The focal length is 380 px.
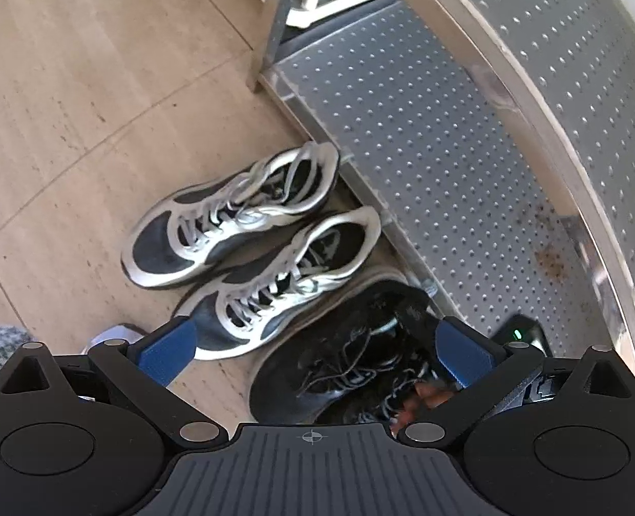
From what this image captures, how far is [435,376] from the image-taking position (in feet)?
1.33

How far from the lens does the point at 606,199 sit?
196 mm

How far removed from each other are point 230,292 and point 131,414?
31.9cm

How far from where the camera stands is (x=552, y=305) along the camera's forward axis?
1.662ft

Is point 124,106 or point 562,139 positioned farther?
point 124,106

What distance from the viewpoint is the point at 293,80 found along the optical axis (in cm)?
41.5

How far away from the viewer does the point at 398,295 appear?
1.310 ft

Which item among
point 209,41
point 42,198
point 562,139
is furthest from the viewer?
point 209,41

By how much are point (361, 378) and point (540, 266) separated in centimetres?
32.5

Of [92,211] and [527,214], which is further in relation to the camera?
[527,214]

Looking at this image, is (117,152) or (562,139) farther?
(117,152)

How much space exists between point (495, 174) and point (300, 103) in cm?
28.5

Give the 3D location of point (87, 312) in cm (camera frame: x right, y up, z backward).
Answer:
(-27.2, -6.8, -39.2)

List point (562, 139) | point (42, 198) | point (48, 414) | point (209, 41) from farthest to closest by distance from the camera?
point (209, 41) → point (42, 198) → point (562, 139) → point (48, 414)

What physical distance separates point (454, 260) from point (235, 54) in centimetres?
39.4

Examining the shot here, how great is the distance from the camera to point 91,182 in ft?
1.31

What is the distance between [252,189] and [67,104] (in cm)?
29.7

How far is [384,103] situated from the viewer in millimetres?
443

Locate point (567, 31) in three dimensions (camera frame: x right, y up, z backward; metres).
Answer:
(0.188, 0.166, -0.202)

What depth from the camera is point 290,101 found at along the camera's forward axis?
0.42 meters

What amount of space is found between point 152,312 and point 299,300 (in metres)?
0.18

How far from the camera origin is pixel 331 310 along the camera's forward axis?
1.330ft

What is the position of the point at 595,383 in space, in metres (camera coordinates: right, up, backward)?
(0.072, -0.034, -0.077)
